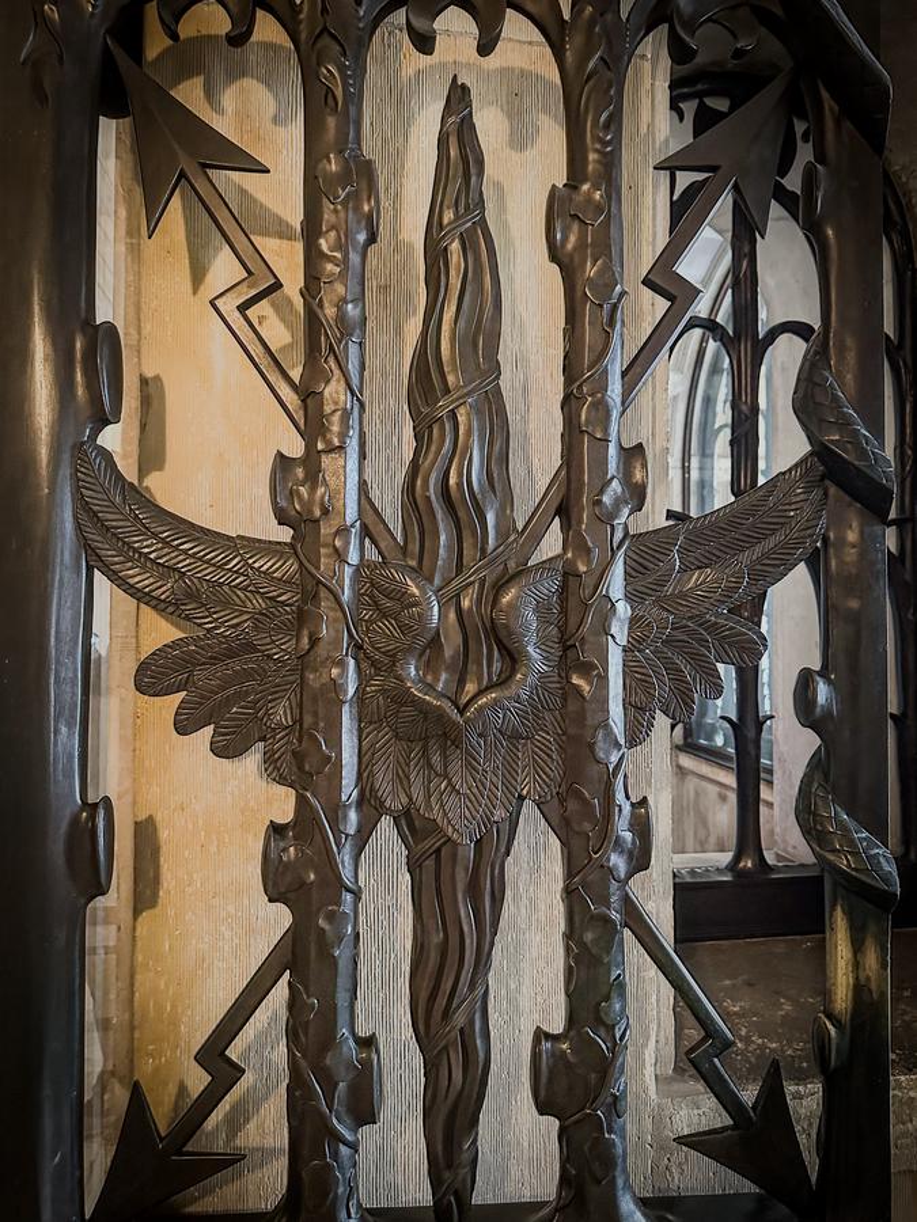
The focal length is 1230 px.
### how long is the metal arrow seen at x=728, y=170
No need to be exact.
46 centimetres

### Estimate depth: the metal arrow seen at x=728, y=170. No need to be exact.
101 centimetres

### Straight-line distance, the metal arrow seen at x=728, y=170 to the arrowhead seen at x=171, y=140? No need to be exact.
45 centimetres

### Give me the depth of the vertical metal bar seen at x=329, y=632. No need to be exact.
94 centimetres

